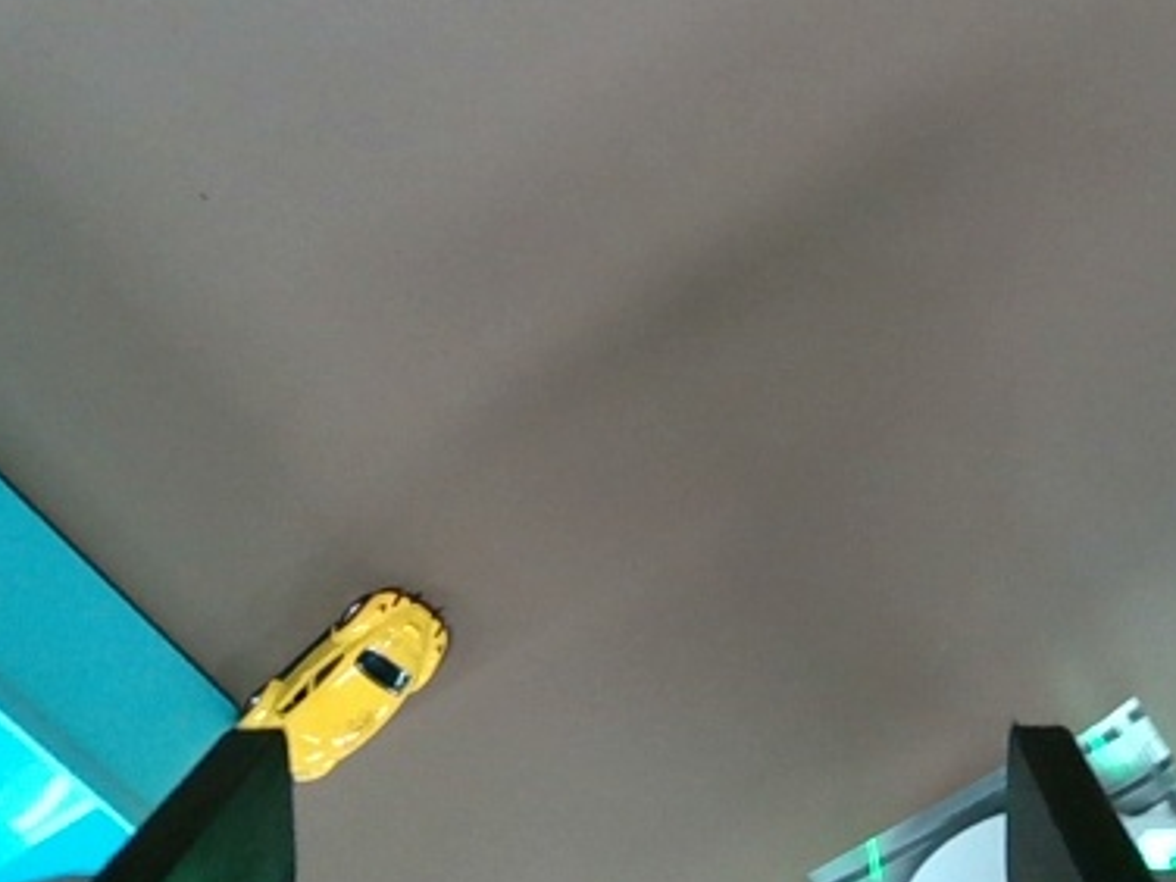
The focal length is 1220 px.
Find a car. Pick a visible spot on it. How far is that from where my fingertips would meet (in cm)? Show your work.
Where the fingertips would meet: at (653, 747), depth ≈ 16.4 cm
Car: at (351, 680), depth ≈ 52.3 cm
Forward = object depth - fingertip depth = 52.3 - 16.4 = 35.9 cm
Right of the fingertips ≈ -15.3 cm
Down from the fingertips ≈ 10.7 cm
Distance = sqrt(forward^2 + right^2 + down^2) = sqrt(35.9^2 + (-15.3)^2 + 10.7^2) = 40.5 cm
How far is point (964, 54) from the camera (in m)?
0.48
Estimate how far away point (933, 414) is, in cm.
54.2
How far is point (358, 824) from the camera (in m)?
0.60
